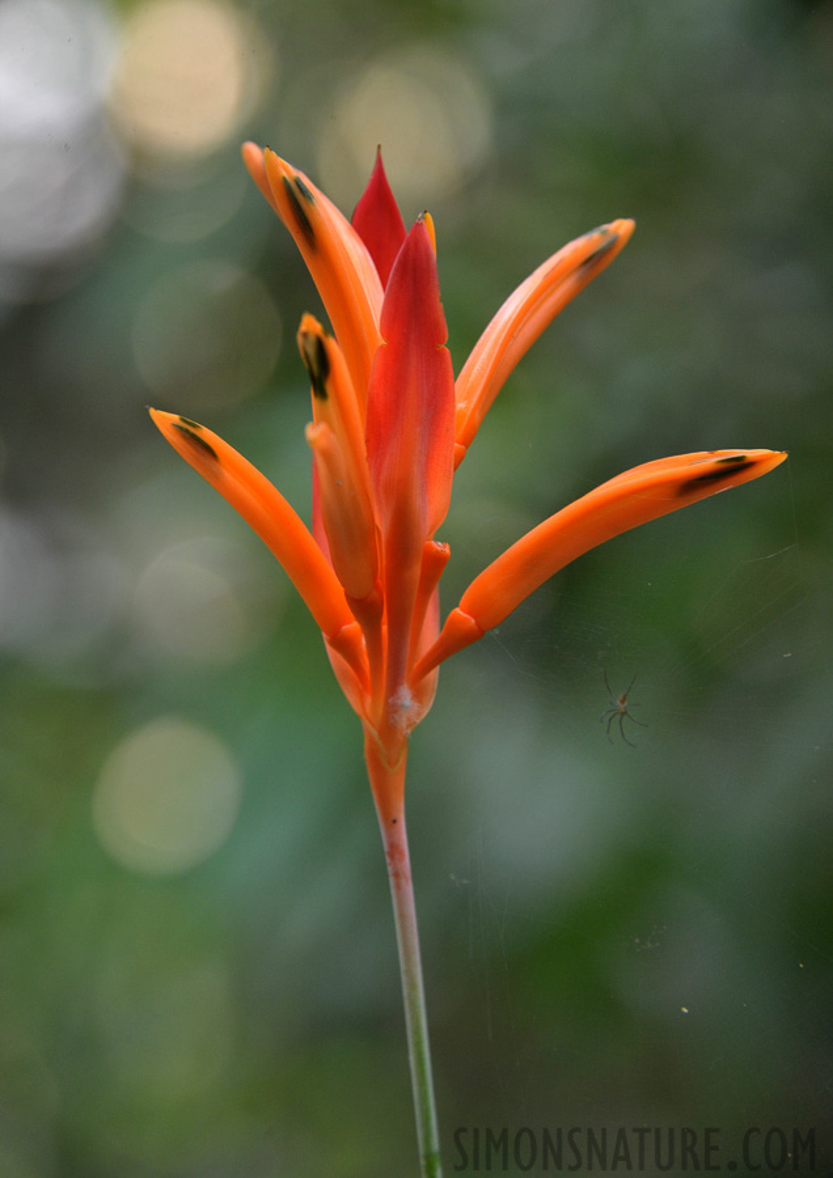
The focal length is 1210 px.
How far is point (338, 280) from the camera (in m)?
0.159
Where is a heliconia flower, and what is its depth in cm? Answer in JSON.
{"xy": [413, 453], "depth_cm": 15.0}
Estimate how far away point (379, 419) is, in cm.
14.9
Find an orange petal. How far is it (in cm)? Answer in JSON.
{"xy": [592, 532], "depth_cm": 15.6}
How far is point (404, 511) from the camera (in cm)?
15.2
